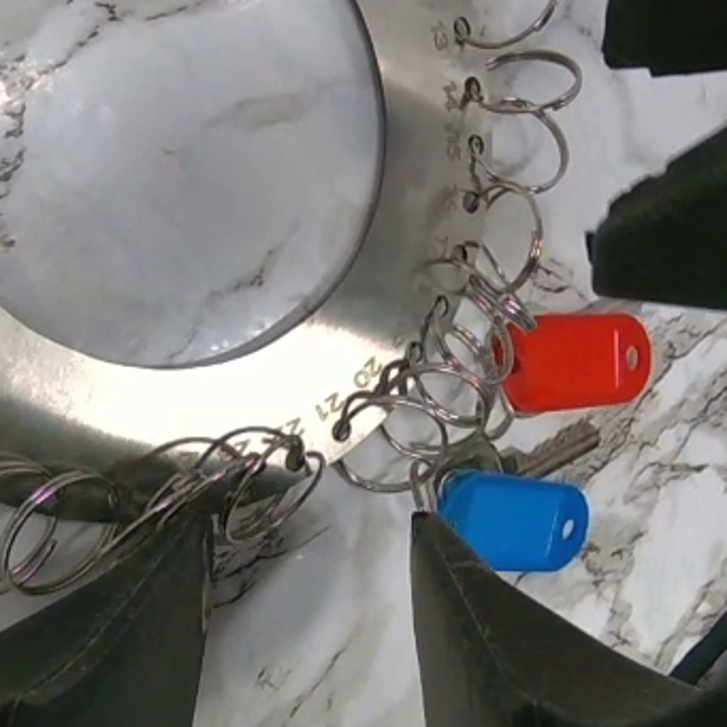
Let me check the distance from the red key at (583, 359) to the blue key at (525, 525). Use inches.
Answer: 1.6 inches
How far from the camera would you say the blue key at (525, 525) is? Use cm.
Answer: 18.9 centimeters
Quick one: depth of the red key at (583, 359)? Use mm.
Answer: 196 millimeters
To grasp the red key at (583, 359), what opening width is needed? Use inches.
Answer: 0.8 inches
